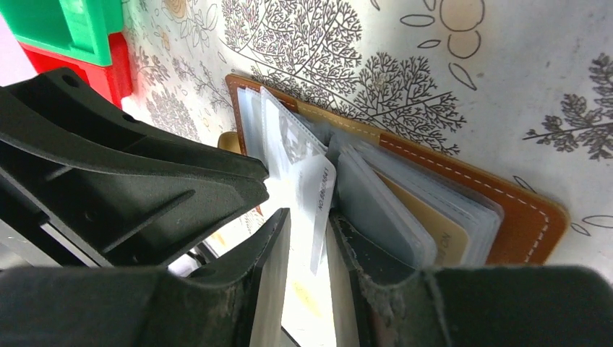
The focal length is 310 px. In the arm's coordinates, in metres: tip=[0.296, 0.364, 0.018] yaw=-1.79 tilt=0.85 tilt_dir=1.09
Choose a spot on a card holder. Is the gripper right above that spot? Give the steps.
Card holder: pixel (535, 220)
Where the gripper would land: (309, 214)
Offset right in the image ≈ 0.077 m
Offset up in the image ≈ 0.047 m
Image right, in the arm's axes = (cos(yaw), sin(yaw)) = (cos(-1.79), sin(-1.79)) = (-0.217, -0.976)
Image up, in the arm's axes = (-sin(yaw), cos(yaw)) = (0.976, -0.217)
Move = offset right · image right + offset up · image up = 0.077 · (-0.217, -0.976) + 0.047 · (0.976, -0.217) = (0.029, -0.085) m
New position = tip + move = (0.296, 0.364) + (0.029, -0.085) = (0.325, 0.279) m
Distance to move = √(0.029² + (-0.085)²) = 0.090 m
Lined up (within 0.02 m)? 0.090 ≥ 0.02, so no
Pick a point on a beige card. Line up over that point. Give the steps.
Beige card: pixel (449, 235)
Where the gripper would land: (309, 214)
Offset right in the image ≈ 0.061 m
Offset up in the image ≈ 0.037 m, after correcting for the viewing angle (in raw pixels, the point is below the landing spot)
Image right, in the arm's axes = (cos(yaw), sin(yaw)) = (cos(-1.79), sin(-1.79)) = (-0.217, -0.976)
Image up, in the arm's axes = (-sin(yaw), cos(yaw)) = (0.976, -0.217)
Move = offset right · image right + offset up · image up = 0.061 · (-0.217, -0.976) + 0.037 · (0.976, -0.217) = (0.023, -0.068) m
New position = tip + move = (0.296, 0.364) + (0.023, -0.068) = (0.319, 0.296) m
Distance to move = √(0.023² + (-0.068)²) = 0.072 m
Lined up before the move (within 0.02 m)? 0.072 ≥ 0.02, so no
